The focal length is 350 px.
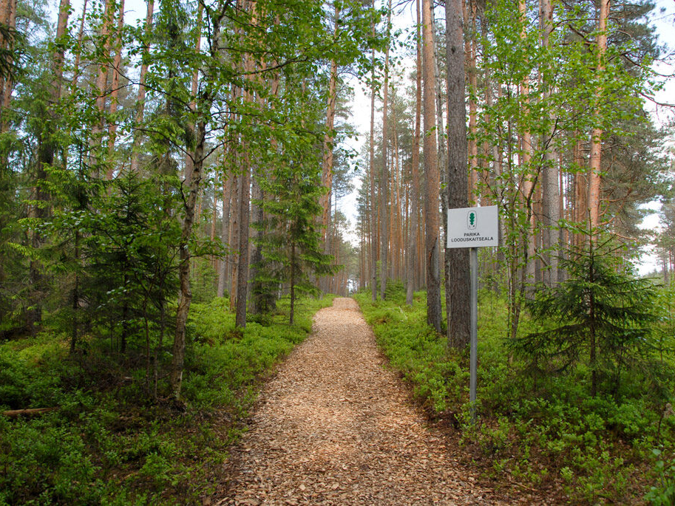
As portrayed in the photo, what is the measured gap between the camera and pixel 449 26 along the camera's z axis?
7.15 metres

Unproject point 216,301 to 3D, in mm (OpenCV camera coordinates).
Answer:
(-5631, 2248, 16425)

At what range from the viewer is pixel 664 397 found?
397cm

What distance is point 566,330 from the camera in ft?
14.8

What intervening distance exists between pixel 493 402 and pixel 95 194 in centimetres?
781

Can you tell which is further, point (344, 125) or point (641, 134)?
point (344, 125)

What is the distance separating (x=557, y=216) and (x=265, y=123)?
35.7 feet

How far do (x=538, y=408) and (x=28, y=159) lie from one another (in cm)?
1200

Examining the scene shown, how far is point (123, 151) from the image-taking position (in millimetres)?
9626

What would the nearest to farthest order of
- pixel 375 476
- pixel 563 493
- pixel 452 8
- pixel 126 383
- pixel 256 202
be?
pixel 563 493
pixel 375 476
pixel 126 383
pixel 452 8
pixel 256 202

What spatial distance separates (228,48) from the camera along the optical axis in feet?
15.2

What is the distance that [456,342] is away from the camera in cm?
699

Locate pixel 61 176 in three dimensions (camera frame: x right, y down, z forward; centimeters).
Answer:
(-496, -137, 642)

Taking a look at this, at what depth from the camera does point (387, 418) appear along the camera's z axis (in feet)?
17.5

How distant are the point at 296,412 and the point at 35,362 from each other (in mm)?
5552

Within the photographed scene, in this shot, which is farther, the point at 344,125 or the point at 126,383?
the point at 344,125

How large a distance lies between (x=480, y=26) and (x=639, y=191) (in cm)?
974

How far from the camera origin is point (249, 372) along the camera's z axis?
289 inches

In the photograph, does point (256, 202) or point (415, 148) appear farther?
point (415, 148)

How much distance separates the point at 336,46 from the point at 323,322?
11.9 meters

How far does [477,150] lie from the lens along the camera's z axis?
669 inches

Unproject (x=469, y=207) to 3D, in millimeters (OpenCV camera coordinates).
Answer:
(1718, -582, 4494)

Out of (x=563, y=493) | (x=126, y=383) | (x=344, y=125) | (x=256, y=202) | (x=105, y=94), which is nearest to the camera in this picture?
(x=563, y=493)
